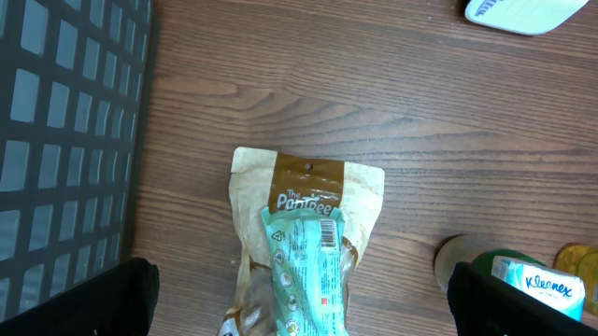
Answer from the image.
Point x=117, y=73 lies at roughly 231 millimetres from the camera.
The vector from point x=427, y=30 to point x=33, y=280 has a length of 382 millimetres.
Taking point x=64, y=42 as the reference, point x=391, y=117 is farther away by 141 millimetres.
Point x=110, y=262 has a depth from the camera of 257 millimetres.
